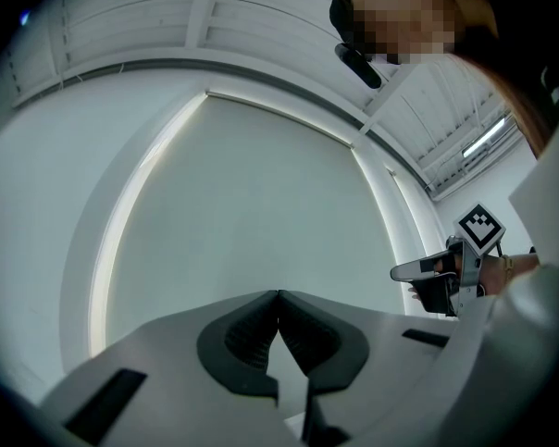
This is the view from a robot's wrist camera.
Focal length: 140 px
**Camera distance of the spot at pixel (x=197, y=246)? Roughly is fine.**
0.42 m

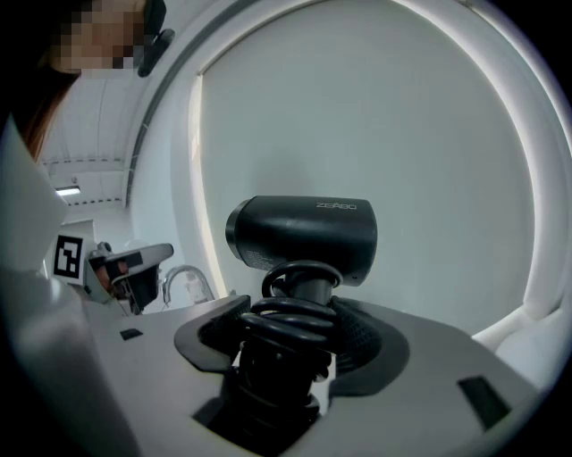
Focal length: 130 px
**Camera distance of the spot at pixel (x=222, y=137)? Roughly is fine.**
0.57 m

